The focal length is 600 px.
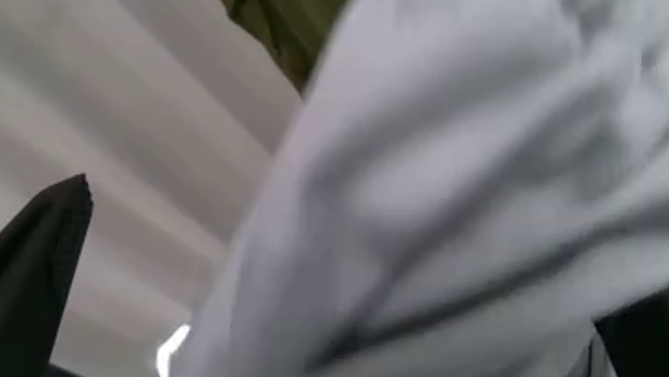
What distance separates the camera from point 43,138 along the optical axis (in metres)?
1.057

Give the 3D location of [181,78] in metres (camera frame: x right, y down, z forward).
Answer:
(-0.309, -0.221, 1.183)

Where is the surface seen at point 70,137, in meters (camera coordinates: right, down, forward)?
(-0.498, -0.098, 1.085)

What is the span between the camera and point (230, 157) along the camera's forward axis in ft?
4.446

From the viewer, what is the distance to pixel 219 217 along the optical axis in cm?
139.9

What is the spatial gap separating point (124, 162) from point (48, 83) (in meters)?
0.223

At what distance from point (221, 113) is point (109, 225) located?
0.339 metres

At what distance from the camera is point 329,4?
22.48 inches

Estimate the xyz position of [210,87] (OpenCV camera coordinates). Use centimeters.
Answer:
(-26.0, -21.1, 123.5)

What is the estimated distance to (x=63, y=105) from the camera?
3.439 feet

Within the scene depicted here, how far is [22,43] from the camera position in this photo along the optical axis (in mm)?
963

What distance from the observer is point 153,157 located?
3.996 ft

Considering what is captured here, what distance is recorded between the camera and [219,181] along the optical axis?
1365mm

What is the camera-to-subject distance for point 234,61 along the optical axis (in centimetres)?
125.2
